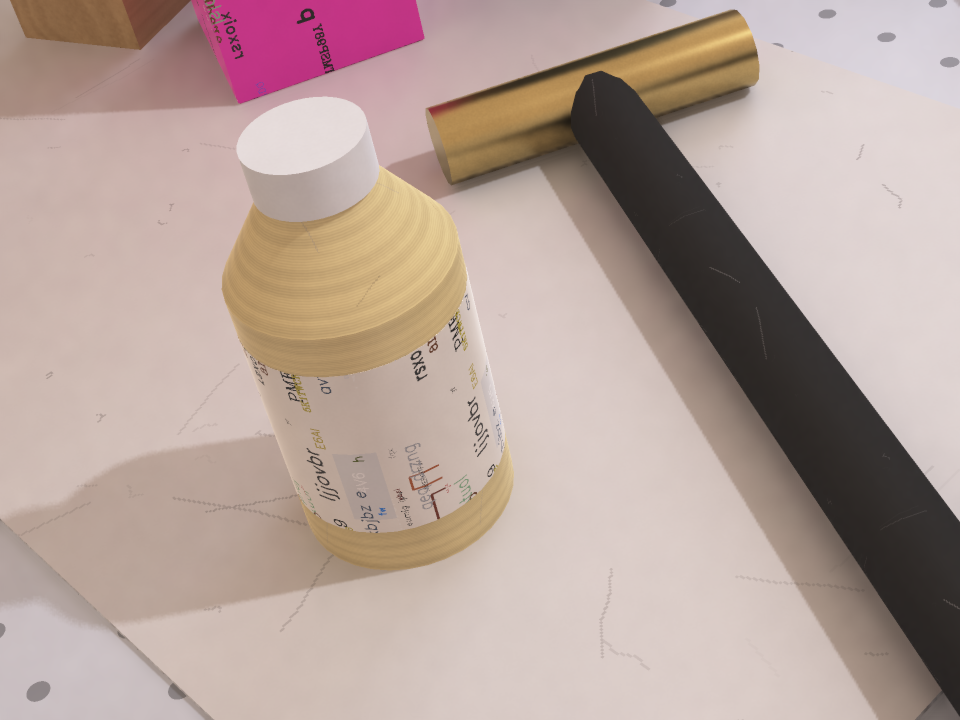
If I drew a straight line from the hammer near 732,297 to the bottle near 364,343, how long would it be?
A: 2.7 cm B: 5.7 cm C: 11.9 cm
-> C: 11.9 cm
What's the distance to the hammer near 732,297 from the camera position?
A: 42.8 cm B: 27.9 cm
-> A: 42.8 cm
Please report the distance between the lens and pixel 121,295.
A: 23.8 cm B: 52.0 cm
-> B: 52.0 cm
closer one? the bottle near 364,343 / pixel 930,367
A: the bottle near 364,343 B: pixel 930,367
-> A: the bottle near 364,343
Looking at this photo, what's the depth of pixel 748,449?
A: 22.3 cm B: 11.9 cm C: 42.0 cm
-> C: 42.0 cm
